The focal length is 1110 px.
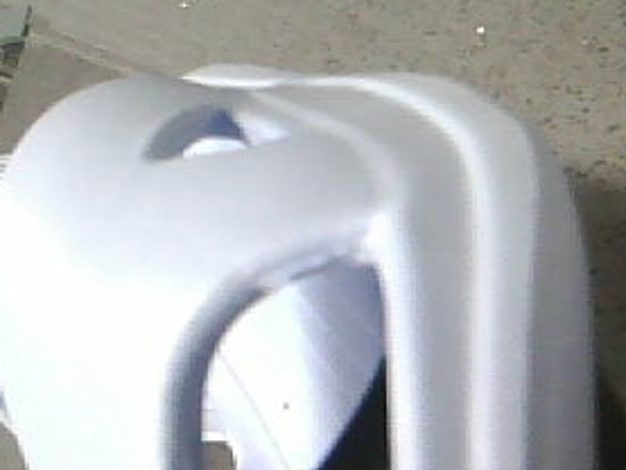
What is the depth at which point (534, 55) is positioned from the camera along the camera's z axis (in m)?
0.511

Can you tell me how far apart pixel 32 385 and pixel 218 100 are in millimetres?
46

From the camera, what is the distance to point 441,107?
0.414 ft

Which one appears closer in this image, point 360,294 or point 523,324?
point 523,324

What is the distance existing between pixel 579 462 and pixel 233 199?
6.2 centimetres

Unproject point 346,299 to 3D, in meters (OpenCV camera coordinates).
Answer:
(0.006, 0.011, 0.186)

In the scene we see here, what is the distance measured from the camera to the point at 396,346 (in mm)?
103

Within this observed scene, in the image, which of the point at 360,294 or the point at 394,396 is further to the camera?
the point at 360,294

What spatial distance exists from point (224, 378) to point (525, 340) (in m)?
0.118

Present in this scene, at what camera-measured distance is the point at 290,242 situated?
0.402ft

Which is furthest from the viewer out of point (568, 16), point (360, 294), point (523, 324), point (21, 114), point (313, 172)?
point (21, 114)

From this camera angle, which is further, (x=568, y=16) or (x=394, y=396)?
(x=568, y=16)

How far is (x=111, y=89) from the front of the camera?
0.190 meters

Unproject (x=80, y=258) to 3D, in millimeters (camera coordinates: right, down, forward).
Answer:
(-30, 3, 153)

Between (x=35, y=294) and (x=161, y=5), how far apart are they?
0.817 metres

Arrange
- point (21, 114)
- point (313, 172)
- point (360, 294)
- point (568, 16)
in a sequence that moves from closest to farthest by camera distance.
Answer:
1. point (313, 172)
2. point (360, 294)
3. point (568, 16)
4. point (21, 114)

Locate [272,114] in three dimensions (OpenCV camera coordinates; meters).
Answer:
(-0.005, -0.016, 0.148)

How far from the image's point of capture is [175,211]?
0.145m

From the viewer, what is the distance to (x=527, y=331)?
0.321 ft

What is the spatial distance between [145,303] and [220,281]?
0.014 m

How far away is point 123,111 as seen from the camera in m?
0.177

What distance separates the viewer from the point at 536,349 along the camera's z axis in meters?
0.097
